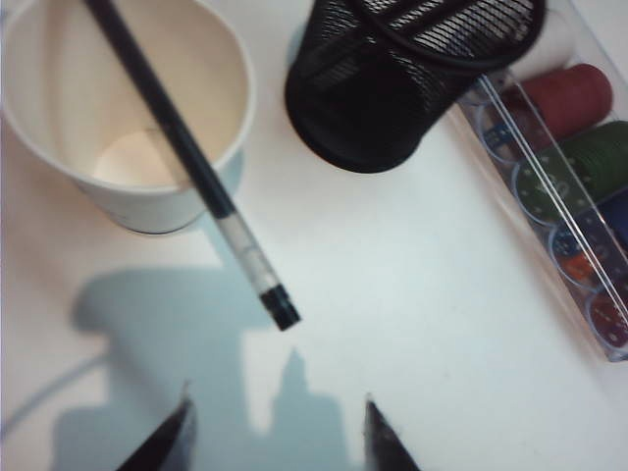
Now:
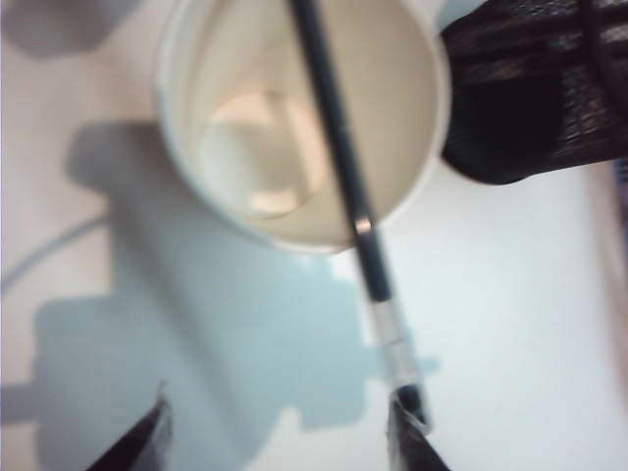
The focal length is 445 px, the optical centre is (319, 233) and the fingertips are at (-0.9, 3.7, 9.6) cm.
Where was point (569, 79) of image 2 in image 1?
[400, 59]
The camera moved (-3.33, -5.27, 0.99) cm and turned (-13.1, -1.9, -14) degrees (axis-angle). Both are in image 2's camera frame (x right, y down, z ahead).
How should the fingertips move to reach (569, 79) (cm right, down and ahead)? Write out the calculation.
Match in image 1: (400, 59)
Lens distortion: small
With the camera's turn undone = (400, 59) rotated by (13.1, 1.9, 14) degrees = (485, -42)
Disparity in y = -42 − 79 = -121 px
Pixels from centre = -42 − 233 = -275 px
Depth = (focal length × move down − pixels from centre × move ahead) / disparity = (445 × (-5.27) − (-275) × 0.99) / (-121) = (-2345.15 − (-272.25)) / (-121) = -2072.9 / (-121) = 17.1 cm
Right of the camera = (x − centre x) × depth / focal length = (569 − 319) × 17.1 / 445 = 9.6 cm
Down from the camera = (y − centre y) × depth / focal length = (79 − 233) × 17.1 / 445 = -5.9 cm
Offset = (right, down, depth) − fingertips = (9.6, -5.9, 17.1) − (-0.9, 3.7, 9.6) = (10.5, -9.6, 7.5) cm
Would closing now pinch that exact spot? no
